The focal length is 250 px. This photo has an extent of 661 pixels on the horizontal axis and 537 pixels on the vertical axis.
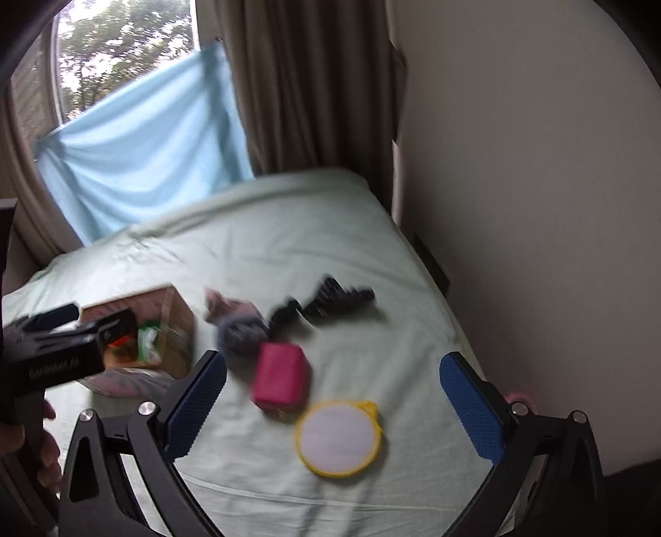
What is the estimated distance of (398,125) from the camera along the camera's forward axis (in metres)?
0.70

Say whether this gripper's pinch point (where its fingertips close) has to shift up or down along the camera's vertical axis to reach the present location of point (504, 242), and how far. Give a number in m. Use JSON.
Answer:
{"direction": "up", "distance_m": 0.109}

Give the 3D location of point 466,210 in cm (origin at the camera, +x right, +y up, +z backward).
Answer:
(31.9, 15.9, -51.6)

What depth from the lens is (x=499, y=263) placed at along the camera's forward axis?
0.44 metres

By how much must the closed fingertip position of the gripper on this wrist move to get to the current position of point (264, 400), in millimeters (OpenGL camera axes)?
(-86, -121, -164)

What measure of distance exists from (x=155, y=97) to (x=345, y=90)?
0.76 m

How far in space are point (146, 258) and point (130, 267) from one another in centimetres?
6.7

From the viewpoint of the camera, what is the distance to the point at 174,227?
678 millimetres

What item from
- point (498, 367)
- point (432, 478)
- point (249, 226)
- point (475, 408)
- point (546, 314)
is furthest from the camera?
point (249, 226)

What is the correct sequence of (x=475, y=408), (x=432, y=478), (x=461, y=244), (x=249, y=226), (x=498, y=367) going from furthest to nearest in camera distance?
(x=249, y=226), (x=461, y=244), (x=498, y=367), (x=432, y=478), (x=475, y=408)

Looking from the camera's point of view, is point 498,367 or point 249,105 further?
point 249,105

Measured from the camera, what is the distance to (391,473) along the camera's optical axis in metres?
0.24

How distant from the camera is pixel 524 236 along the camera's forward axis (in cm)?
35.3

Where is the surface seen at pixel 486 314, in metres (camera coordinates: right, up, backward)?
(0.369, -0.085, -0.513)

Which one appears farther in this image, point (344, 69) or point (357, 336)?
point (344, 69)

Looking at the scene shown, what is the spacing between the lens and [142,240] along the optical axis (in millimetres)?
679

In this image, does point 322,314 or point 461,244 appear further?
point 461,244

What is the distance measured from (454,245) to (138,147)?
4.102 ft

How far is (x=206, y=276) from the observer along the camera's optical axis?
0.53 metres

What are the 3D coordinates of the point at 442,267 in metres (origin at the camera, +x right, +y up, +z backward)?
(0.331, 0.033, -0.697)

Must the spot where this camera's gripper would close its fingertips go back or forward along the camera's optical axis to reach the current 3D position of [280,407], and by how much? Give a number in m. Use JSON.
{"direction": "forward", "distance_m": 0.166}

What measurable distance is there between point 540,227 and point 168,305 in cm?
63.1

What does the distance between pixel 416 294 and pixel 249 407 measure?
0.33 metres

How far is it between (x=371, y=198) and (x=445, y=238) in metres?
0.23

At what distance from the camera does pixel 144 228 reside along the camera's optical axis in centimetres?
69.2

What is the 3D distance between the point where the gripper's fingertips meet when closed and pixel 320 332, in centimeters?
28.2

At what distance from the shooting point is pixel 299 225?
614 millimetres
